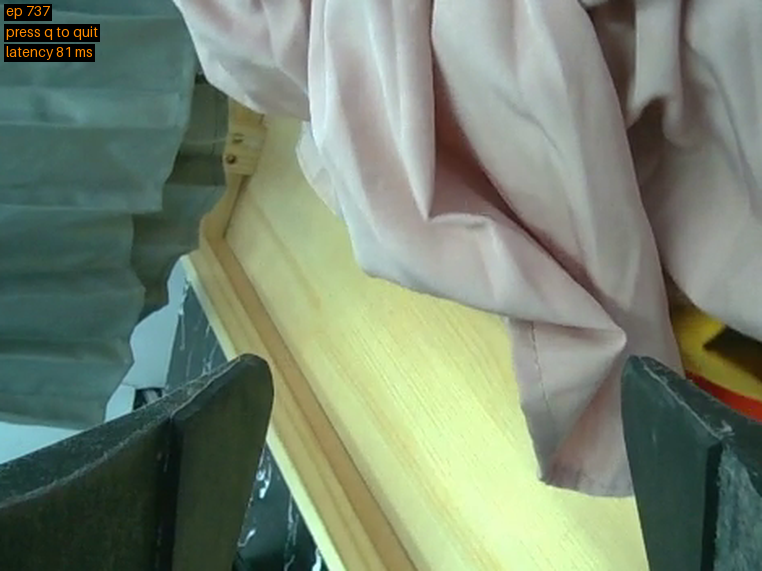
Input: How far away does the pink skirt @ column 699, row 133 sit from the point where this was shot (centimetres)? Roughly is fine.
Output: Roughly 17 centimeters from the viewpoint.
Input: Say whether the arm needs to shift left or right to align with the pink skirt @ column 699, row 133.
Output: Looks like right.
